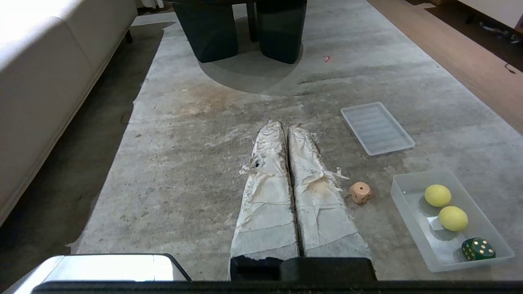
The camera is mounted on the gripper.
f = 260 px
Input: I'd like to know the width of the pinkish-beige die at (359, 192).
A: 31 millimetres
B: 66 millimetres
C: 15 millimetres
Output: B
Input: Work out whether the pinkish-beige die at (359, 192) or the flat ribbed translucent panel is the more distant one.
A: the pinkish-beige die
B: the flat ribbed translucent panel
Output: B
